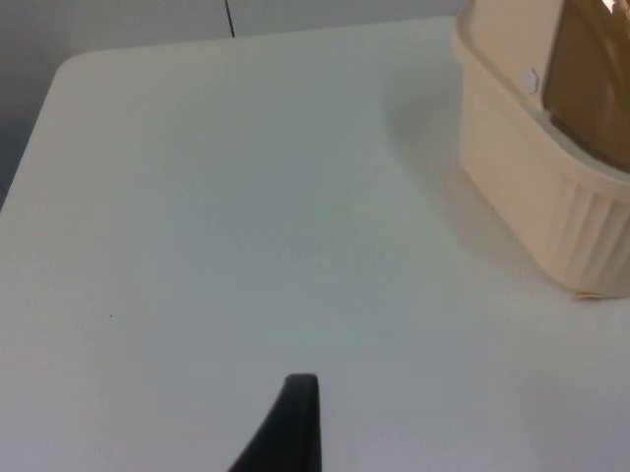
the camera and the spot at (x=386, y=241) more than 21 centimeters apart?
Yep
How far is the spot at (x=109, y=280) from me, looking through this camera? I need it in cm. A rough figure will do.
51 centimeters
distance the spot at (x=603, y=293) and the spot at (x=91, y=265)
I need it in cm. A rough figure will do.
42 centimeters
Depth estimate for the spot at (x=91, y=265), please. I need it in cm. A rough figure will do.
52 centimeters
